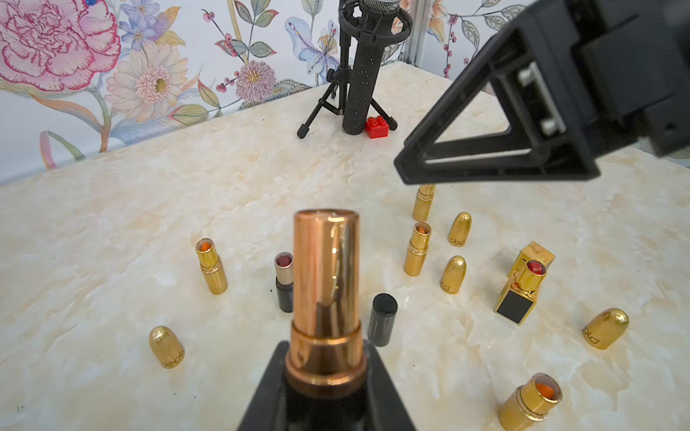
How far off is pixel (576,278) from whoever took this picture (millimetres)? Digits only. 341
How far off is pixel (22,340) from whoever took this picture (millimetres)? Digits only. 260
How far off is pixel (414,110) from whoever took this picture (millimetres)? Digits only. 595
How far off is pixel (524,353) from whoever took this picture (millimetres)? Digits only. 284
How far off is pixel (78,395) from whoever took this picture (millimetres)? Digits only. 237
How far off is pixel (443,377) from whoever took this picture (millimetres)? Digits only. 266
